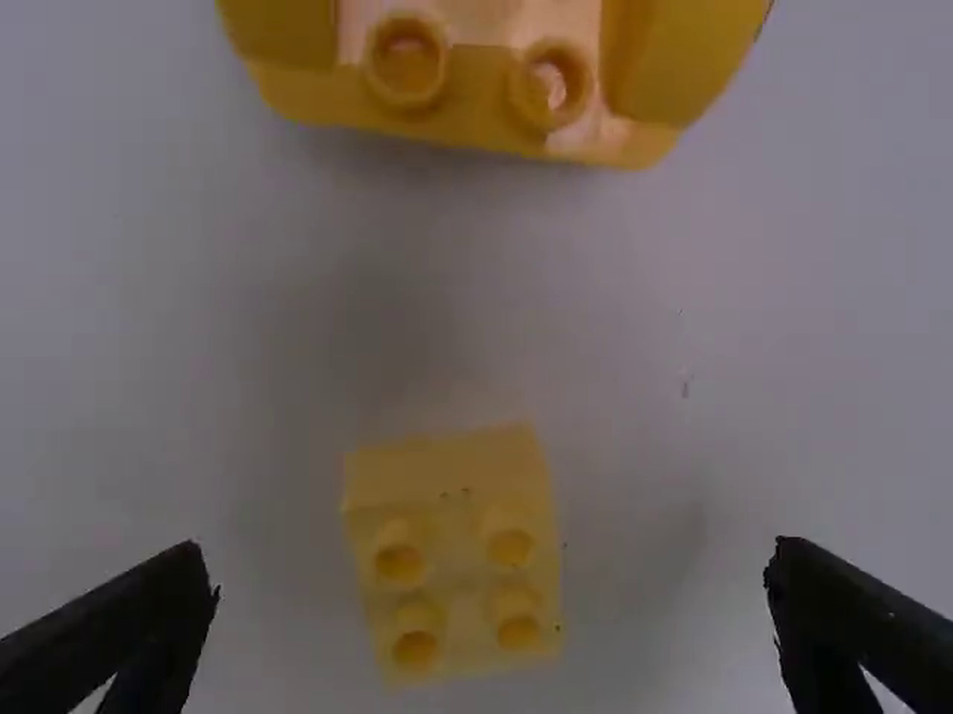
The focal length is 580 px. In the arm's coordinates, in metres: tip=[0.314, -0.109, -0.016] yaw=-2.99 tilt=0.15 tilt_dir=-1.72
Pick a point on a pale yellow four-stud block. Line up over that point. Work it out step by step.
Pale yellow four-stud block: pixel (456, 560)
Going straight down, the gripper lands at: (492, 573)
Offset right in the picture ≈ -0.006 m
Offset up in the picture ≈ 0.007 m
Picture right, in the arm's axes = (cos(yaw), sin(yaw)) = (cos(-2.99), sin(-2.99)) = (-0.989, -0.151)
Picture up, in the arm's axes = (-sin(yaw), cos(yaw)) = (0.151, -0.989)
Move = offset right * picture right + offset up * picture up = -0.006 * (-0.989, -0.151) + 0.007 * (0.151, -0.989) = (0.007, -0.006) m
Target = tip + move = (0.314, -0.109) + (0.007, -0.006) = (0.321, -0.115) m
Distance to move = sqrt(0.007^2 + (-0.006)^2) = 0.009 m
Already lined up (within 0.02 m)? 0.009 < 0.02, so yes
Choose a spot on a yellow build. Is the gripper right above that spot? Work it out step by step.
Yellow build: pixel (507, 97)
Going straight down, the gripper lands at: (492, 573)
Offset right in the picture ≈ 0.002 m
Offset up in the picture ≈ 0.072 m
Picture right, in the arm's axes = (cos(yaw), sin(yaw)) = (cos(-2.99), sin(-2.99)) = (-0.989, -0.151)
Picture up, in the arm's axes = (-sin(yaw), cos(yaw)) = (0.151, -0.989)
Move = offset right * picture right + offset up * picture up = 0.002 * (-0.989, -0.151) + 0.072 * (0.151, -0.989) = (0.009, -0.072) m
Target = tip + move = (0.314, -0.109) + (0.009, -0.072) = (0.323, -0.181) m
Distance to move = sqrt(0.009^2 + (-0.072)^2) = 0.073 m
Lined up (within 0.02 m)? 0.073 >= 0.02, so no
